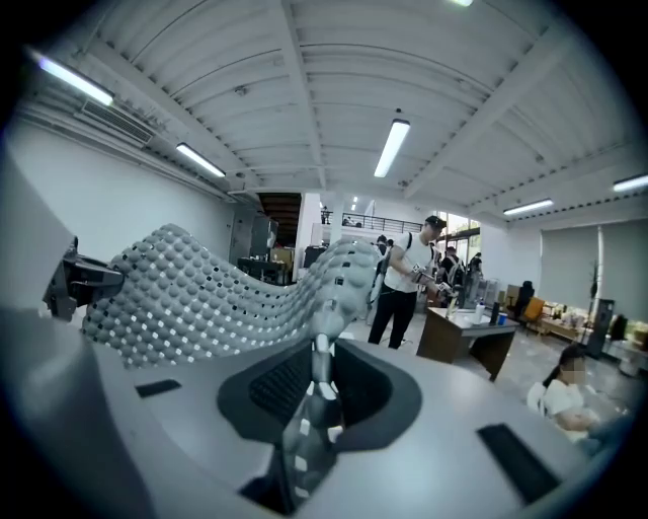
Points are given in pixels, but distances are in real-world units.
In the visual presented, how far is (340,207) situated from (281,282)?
2.113 metres

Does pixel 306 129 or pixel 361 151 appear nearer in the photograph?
pixel 306 129

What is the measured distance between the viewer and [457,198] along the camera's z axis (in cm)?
272.0

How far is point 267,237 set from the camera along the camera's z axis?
11.683 ft

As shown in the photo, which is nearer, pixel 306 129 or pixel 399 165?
pixel 306 129

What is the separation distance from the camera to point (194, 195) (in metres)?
2.876

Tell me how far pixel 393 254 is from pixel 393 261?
0.182 feet

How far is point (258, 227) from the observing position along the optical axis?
3.559 meters

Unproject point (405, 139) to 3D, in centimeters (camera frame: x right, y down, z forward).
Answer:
(105.5, -160.8, 158.8)

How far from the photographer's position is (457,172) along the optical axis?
1909mm

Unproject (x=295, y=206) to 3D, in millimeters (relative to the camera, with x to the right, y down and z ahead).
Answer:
(-838, -1444, 3931)

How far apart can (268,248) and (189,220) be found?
2.111 metres

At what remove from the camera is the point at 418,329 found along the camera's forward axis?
235.0 cm

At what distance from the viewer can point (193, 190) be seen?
9.209ft

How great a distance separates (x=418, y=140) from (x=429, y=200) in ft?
6.182

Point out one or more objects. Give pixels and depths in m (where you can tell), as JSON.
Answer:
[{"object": "dark desk", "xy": [471, 340]}, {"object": "person", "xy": [400, 289], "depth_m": 1.364}, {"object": "strip light", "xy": [394, 147], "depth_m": 1.463}]

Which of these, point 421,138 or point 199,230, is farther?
point 199,230

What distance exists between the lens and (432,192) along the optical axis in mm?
2803
